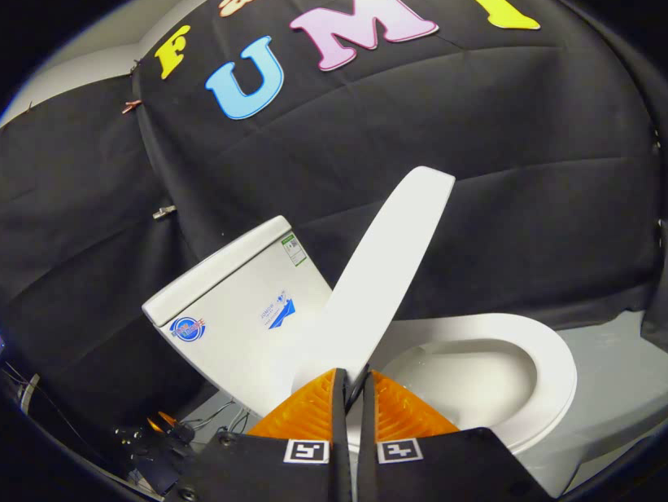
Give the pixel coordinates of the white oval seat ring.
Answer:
(552, 363)

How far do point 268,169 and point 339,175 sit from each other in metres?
0.265

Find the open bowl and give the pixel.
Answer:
(478,382)

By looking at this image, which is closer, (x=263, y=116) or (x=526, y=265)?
(x=526, y=265)

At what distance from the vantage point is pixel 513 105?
0.422m

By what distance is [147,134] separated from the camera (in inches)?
38.91

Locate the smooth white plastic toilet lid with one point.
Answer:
(379, 274)

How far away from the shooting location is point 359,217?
2.519 feet

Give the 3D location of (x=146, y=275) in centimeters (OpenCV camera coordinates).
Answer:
(-84.4, 11.3, 98.0)

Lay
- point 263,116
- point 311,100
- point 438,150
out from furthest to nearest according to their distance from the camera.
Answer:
point 263,116 → point 311,100 → point 438,150

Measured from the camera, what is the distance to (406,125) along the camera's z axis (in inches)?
22.71

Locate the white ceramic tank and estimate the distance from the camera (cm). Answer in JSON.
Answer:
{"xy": [233, 314], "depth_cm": 40.0}

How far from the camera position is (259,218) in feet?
3.173

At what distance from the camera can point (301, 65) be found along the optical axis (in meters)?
0.604

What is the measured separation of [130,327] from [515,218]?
57.11 inches

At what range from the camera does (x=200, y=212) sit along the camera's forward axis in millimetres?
1112

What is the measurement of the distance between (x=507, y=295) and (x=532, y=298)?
0.288 feet

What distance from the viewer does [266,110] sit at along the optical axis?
72.8cm

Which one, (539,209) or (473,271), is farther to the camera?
(473,271)

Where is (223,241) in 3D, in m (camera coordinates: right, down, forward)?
(-0.503, -0.051, 1.140)

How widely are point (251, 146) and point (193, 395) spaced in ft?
4.258
